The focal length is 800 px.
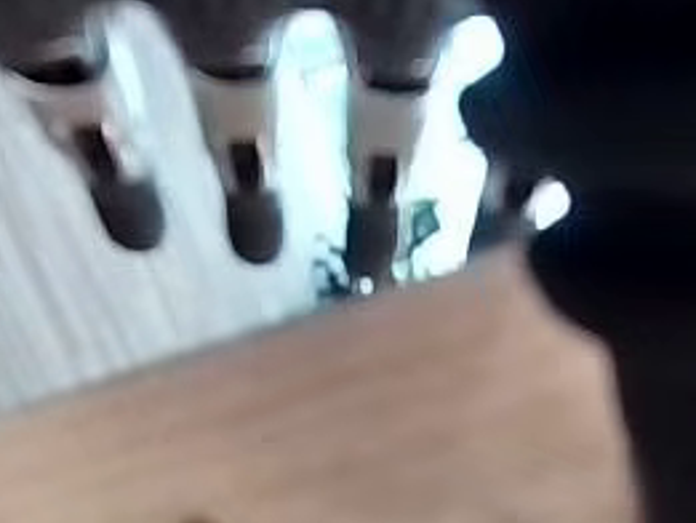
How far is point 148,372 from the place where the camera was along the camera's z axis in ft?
0.374

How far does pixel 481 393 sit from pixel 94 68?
2.80 inches

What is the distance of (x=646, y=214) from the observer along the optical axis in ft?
0.181

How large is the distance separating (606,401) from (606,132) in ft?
0.207

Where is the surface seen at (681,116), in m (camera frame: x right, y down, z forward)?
(0.019, -0.008, 0.049)

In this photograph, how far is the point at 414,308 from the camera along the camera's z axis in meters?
0.109

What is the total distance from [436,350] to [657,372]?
55 millimetres

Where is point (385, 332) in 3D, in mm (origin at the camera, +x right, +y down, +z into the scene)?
(5, 9, 110)

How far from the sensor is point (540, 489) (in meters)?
0.107

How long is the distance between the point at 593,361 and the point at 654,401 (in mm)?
51

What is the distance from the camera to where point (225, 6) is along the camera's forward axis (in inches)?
3.31

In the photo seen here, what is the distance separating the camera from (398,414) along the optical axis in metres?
0.110

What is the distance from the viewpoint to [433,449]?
10.9 centimetres

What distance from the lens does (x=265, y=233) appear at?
7.06 inches

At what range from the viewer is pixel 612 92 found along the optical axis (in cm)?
5.2

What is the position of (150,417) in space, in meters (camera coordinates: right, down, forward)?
(-0.028, 0.022, 0.114)
